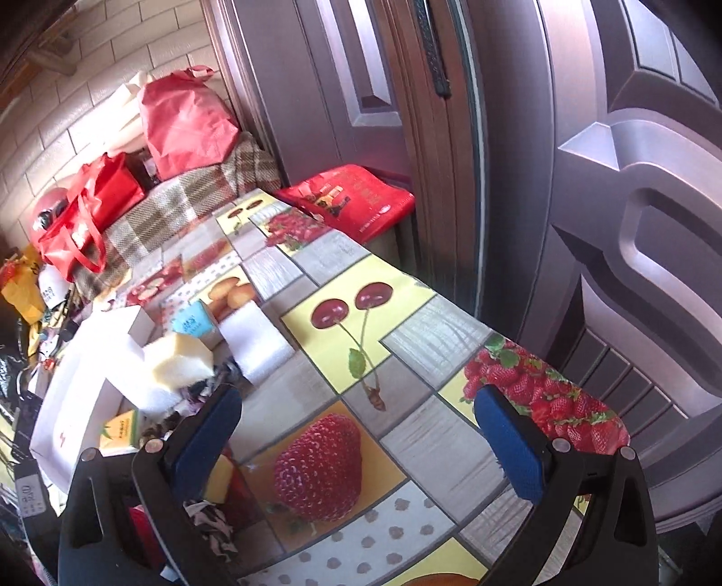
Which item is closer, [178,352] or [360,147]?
[178,352]

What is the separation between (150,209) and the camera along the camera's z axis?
580 mm

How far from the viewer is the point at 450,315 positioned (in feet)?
0.77

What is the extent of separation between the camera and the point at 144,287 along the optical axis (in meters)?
0.45

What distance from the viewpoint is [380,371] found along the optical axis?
21.8 centimetres

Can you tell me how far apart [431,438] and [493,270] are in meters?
0.30

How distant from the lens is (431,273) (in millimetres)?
471

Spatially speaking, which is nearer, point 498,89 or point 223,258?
point 498,89

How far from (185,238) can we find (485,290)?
629 mm

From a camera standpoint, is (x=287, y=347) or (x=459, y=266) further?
(x=459, y=266)

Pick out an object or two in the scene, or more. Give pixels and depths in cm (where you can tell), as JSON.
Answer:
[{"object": "plaid cover", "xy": [181, 208], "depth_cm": 62.4}, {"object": "metal door", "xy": [609, 180]}]

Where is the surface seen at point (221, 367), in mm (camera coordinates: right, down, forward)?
(-127, 57, 233)

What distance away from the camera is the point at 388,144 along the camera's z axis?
562 mm

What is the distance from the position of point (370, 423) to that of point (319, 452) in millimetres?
44

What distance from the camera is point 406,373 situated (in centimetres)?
21.0

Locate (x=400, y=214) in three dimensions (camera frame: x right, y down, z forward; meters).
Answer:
(0.092, -0.201, 0.590)

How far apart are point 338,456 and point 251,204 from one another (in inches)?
21.29

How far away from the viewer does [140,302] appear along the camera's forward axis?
407 millimetres
